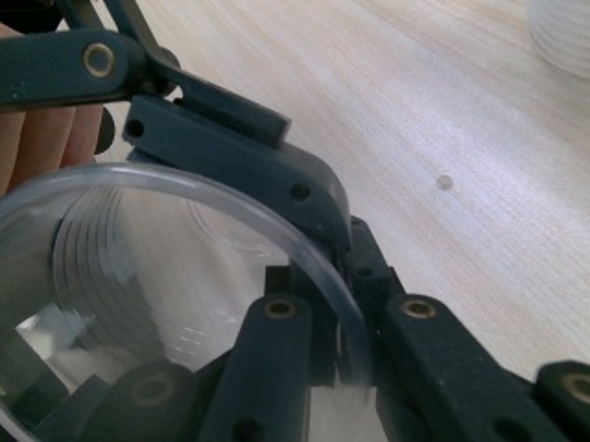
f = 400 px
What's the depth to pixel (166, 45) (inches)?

11 inches

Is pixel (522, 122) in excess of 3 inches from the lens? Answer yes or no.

yes

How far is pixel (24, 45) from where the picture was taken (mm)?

64 millimetres

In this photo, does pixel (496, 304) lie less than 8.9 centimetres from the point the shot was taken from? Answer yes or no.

no

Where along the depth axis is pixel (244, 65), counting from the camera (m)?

0.24 metres

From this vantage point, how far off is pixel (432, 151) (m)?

0.17 metres

